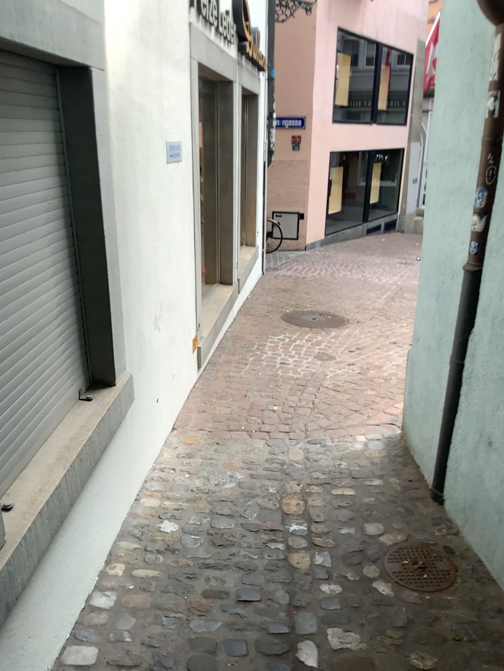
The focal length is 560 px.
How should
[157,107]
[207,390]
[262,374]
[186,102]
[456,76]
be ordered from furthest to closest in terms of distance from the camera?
[262,374] → [207,390] → [186,102] → [157,107] → [456,76]

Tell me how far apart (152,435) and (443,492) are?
1427 mm

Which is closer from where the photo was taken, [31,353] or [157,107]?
[31,353]

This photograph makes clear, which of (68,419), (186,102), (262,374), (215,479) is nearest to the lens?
(68,419)

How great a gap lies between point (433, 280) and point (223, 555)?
5.25 feet

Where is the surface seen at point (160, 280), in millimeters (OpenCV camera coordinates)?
(-462, -243, 2838)

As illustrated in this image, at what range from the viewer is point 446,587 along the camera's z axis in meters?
2.08

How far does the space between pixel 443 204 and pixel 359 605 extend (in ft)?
5.56

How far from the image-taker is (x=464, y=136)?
2318 mm

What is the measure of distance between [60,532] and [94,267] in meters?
0.94

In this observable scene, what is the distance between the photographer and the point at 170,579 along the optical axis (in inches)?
82.0

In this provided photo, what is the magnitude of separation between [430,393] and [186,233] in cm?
176

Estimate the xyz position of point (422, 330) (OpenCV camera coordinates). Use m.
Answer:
(0.91, 0.01, 2.96)

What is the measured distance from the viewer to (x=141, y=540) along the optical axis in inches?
90.2

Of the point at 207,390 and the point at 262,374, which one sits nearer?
the point at 207,390

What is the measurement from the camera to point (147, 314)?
2.60 metres

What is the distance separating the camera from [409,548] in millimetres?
2301

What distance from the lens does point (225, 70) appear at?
444 cm

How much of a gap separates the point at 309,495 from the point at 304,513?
0.50 ft

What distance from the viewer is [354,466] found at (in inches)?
116

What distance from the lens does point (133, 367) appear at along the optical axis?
2.49m

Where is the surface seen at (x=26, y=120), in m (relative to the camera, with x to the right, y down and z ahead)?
(-0.63, -0.59, 1.58)

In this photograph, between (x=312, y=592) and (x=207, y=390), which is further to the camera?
(x=207, y=390)
